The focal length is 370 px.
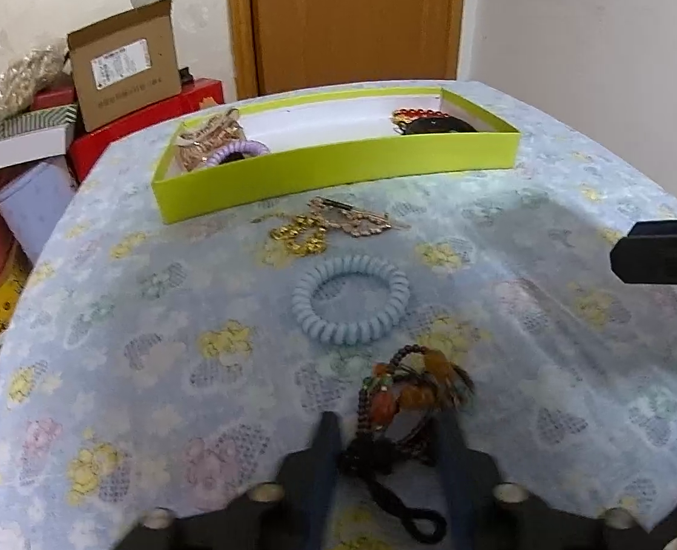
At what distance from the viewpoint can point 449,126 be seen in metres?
0.305

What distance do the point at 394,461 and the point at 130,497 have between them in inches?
3.94

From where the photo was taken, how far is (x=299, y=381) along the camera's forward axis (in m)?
0.141

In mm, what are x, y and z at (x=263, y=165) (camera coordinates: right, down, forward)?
(-50, -72, 234)

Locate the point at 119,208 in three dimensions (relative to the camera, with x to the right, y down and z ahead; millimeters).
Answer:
(-188, -62, 276)

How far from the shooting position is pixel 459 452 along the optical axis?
0.274 ft

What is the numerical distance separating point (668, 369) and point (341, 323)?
161 millimetres

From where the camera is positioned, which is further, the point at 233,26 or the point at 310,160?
the point at 233,26

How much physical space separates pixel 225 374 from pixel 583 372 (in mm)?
152

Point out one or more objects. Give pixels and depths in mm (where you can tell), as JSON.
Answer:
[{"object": "lime green tray", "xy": [330, 169], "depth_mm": 248}, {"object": "clip", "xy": [367, 225], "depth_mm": 217}, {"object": "pale blue coil hair tie", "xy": [350, 307]}]

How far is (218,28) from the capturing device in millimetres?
833

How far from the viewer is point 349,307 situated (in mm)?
169

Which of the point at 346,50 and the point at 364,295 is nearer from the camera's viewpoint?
the point at 364,295

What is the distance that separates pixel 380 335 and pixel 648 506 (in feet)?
0.431

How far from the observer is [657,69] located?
71.7 centimetres

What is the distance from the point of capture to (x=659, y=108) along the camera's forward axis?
77.6cm

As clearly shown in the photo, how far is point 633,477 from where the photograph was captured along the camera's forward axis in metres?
0.090

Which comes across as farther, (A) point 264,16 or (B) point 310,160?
(A) point 264,16
